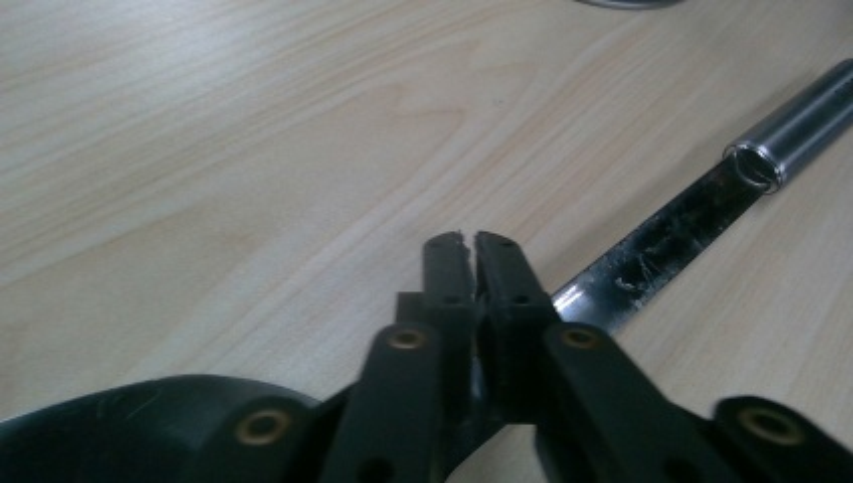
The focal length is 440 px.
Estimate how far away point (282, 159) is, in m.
0.132
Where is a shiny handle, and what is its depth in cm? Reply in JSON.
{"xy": [773, 149], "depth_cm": 14.5}
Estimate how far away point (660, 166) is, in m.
0.158
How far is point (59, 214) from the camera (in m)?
0.113
